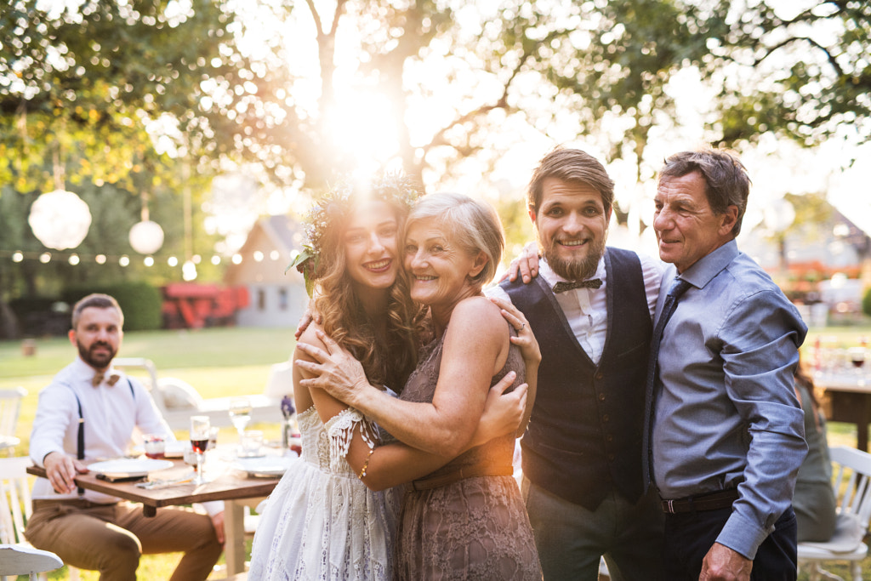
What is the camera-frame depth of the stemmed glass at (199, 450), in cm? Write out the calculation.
Edge pixels: (200, 415), (200, 484)
Actual span parallel to the image plane ≈ 33.6 cm
Apparent span = 484 − 415 = 69 px
Focal length ≈ 690 px
Distance from the camera = focal length × actual span ÷ apparent span = 690 × 33.6 ÷ 69 = 336.0 cm
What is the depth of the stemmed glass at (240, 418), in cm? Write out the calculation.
Edge pixels: (240, 397), (240, 439)
Actual span parallel to the image plane ≈ 22.4 cm
Apparent span = 439 − 397 = 42 px
Distance from the camera = focal length × actual span ÷ apparent span = 690 × 22.4 ÷ 42 = 368.0 cm
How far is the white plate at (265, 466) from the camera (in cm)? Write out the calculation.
Edge pixels: (235, 464), (292, 464)
Actual span parallel to the image plane ≈ 29.0 cm
Apparent span = 292 − 235 = 57 px
Distance from the camera = focal length × actual span ÷ apparent span = 690 × 29.0 ÷ 57 = 351.1 cm
